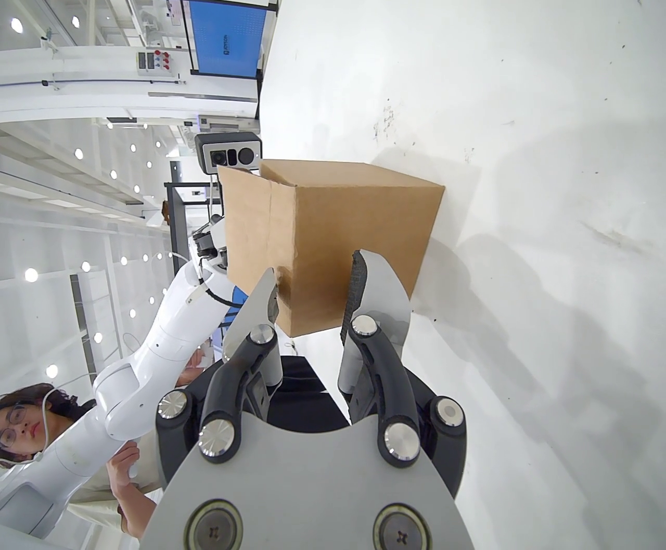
distance between the spot at pixel (541, 425) and the carton at (354, 219) (centimetres) ... 11
the spot at pixel (304, 247) camera range (centimetres) ... 11
the carton at (354, 219) distance from lens (centimetres) ... 11
the spot at pixel (576, 302) camera depth (centimetres) ... 7
further back: the spot at pixel (452, 431) or the spot at pixel (512, 225) ... spot at pixel (512, 225)
the spot at pixel (541, 425) distance to camera (centimetres) ... 8
further back: the spot at pixel (46, 338) or the spot at pixel (308, 228) ... spot at pixel (46, 338)
